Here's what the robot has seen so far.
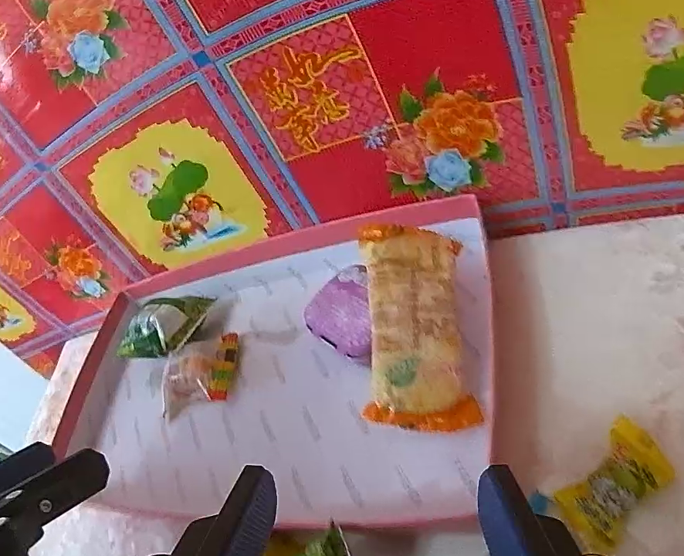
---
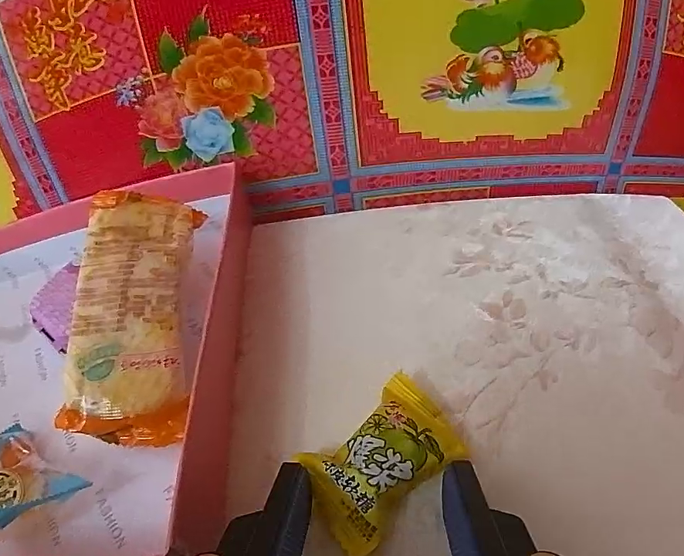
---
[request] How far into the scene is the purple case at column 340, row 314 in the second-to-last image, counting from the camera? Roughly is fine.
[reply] 25 centimeters
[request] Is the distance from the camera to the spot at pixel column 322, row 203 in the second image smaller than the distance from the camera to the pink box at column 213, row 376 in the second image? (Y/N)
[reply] N
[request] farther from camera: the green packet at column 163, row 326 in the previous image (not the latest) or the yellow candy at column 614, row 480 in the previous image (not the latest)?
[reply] the green packet
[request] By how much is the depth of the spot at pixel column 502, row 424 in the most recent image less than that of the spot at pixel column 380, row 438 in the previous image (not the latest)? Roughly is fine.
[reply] 8 centimeters
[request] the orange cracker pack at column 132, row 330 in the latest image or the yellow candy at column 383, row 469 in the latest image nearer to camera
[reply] the yellow candy
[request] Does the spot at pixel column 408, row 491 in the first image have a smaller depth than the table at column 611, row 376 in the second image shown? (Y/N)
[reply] N
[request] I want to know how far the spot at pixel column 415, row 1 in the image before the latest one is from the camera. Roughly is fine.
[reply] 18 centimeters
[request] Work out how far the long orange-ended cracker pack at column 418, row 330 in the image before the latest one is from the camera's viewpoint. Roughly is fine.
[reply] 20 centimeters
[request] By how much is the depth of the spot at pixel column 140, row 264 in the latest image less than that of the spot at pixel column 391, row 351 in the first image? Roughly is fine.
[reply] 4 centimeters
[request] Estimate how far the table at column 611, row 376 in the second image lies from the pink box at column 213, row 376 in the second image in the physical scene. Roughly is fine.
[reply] 12 centimeters
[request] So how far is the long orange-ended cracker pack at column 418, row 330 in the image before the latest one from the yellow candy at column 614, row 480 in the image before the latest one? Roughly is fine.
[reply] 10 centimeters
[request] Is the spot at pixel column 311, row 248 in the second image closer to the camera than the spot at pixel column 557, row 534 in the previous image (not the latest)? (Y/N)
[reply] N
